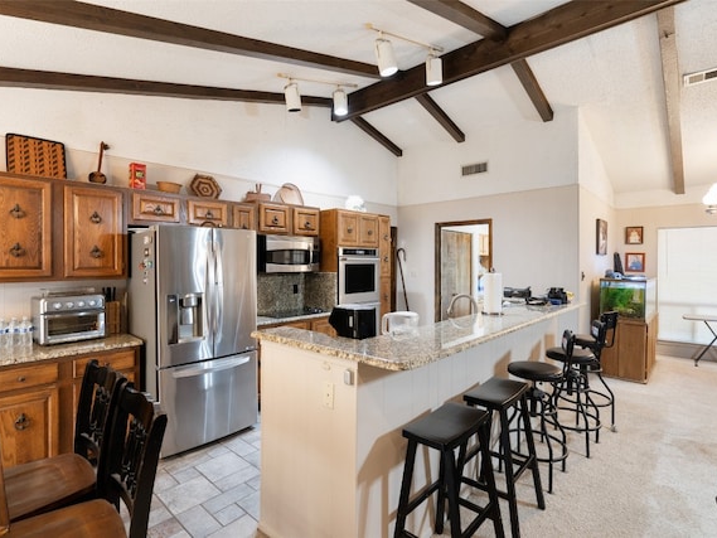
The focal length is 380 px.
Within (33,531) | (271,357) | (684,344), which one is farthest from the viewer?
(684,344)

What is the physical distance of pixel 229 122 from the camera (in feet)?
14.2

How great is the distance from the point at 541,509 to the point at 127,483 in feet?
7.38

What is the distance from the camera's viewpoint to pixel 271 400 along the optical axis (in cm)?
213

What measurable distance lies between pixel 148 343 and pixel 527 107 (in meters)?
4.97

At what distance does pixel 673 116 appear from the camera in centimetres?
424

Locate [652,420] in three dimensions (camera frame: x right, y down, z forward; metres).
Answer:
(2.83, 1.46, 3.64)

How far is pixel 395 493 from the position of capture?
1.93 meters

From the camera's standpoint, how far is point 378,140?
20.4 feet

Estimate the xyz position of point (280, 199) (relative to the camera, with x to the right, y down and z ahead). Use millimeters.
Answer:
(-928, -827, 4615)

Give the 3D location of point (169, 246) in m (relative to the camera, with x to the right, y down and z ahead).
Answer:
(-1.44, -0.17, 2.98)

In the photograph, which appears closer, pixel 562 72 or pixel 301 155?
pixel 562 72

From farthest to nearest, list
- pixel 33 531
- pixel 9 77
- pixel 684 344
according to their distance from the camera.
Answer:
pixel 684 344
pixel 9 77
pixel 33 531

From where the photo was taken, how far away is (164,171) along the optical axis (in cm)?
382

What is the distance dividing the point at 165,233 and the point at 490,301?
100 inches

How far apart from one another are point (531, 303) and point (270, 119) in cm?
363

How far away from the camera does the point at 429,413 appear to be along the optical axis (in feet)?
6.96

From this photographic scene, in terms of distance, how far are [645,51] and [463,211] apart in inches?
109

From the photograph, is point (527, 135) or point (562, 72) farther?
point (527, 135)

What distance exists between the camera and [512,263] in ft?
17.5

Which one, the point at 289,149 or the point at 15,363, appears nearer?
the point at 15,363

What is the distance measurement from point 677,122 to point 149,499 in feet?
19.2

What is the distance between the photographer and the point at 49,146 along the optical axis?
121 inches
